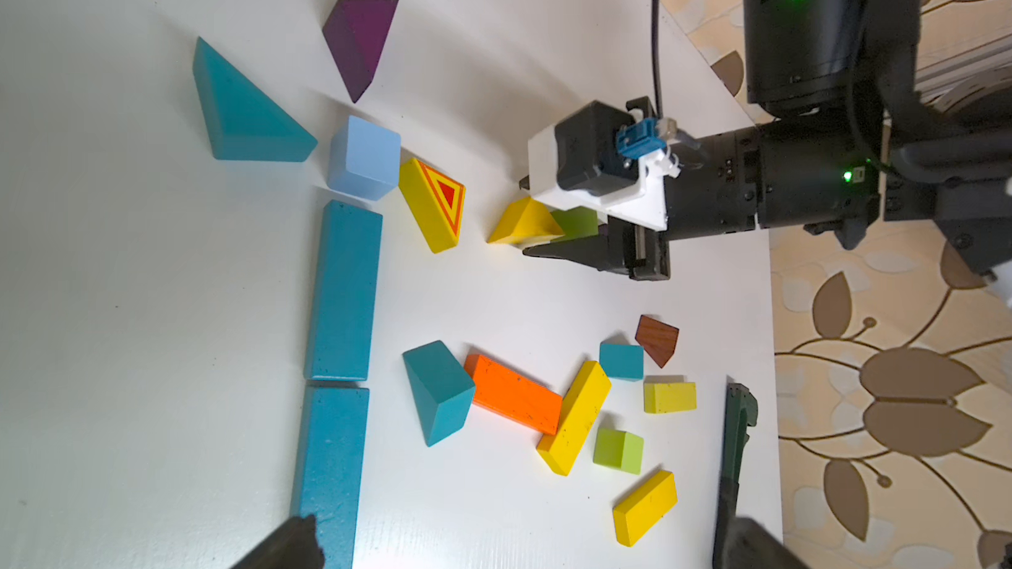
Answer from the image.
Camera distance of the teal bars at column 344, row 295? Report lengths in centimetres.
22.1 centimetres
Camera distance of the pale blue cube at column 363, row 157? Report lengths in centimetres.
22.0 centimetres
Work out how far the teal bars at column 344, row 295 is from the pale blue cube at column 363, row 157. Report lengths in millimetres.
69 millimetres
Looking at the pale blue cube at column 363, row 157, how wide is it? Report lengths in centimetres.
3.6 centimetres
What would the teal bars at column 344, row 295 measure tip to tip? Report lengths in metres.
0.090 metres
